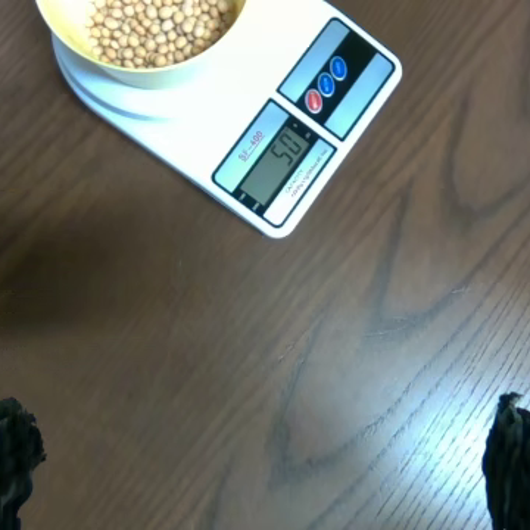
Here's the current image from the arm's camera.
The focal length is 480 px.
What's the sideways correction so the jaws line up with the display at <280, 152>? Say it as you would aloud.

One centimetre to the right.

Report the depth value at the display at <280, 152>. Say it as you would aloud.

Thirty-one centimetres.

